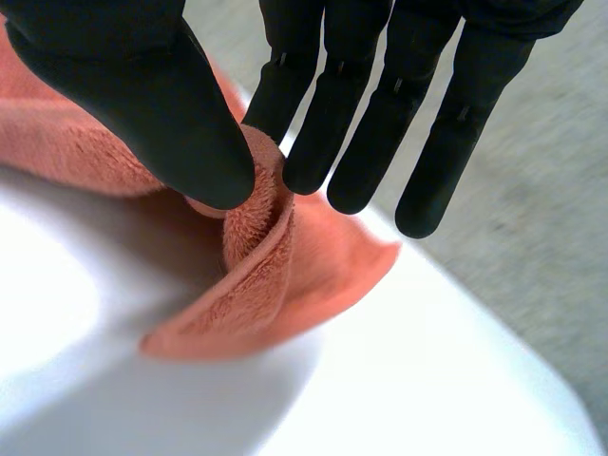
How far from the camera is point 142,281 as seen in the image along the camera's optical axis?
0.656 feet

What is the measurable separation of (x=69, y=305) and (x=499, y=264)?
22.31 inches

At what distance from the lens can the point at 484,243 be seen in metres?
0.567

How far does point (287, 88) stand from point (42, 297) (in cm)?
13.7

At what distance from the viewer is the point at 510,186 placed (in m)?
0.541

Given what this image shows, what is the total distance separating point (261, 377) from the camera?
0.663 ft

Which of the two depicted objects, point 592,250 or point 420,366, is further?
point 592,250

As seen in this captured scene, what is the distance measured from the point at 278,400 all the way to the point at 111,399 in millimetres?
84

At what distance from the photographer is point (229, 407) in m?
0.177

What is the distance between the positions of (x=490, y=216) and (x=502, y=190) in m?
0.041

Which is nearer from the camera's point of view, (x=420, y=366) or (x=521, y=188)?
(x=420, y=366)

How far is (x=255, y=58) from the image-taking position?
671 mm

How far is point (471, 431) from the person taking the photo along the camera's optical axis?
286mm

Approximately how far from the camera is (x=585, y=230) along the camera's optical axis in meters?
0.512

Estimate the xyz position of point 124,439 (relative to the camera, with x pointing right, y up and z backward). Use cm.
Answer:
(-6.6, -8.1, -13.9)

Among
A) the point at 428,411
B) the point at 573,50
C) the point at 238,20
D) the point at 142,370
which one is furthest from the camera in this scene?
the point at 238,20

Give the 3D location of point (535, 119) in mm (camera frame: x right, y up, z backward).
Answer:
(327, 147, -516)

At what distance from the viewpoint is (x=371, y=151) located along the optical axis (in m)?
0.131

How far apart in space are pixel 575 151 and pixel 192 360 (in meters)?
0.558

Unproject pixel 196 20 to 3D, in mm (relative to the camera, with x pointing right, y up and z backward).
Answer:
(-199, 389, -707)

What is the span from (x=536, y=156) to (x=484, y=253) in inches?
6.15

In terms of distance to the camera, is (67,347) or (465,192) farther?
(465,192)

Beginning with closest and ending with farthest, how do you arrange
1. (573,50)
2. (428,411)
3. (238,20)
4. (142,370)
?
1. (142,370)
2. (428,411)
3. (573,50)
4. (238,20)
